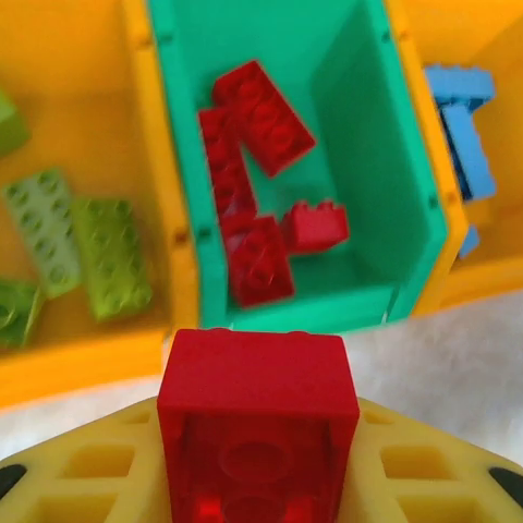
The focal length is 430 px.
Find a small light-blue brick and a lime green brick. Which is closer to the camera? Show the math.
Small light-blue brick: at (451, 84), depth ≈ 27.9 cm
Lime green brick: at (114, 277), depth ≈ 21.7 cm
Depths: 21.7 < 27.9
Answer: lime green brick
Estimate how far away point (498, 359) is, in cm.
29.4
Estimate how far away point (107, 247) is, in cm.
22.0
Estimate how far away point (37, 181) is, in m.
0.223
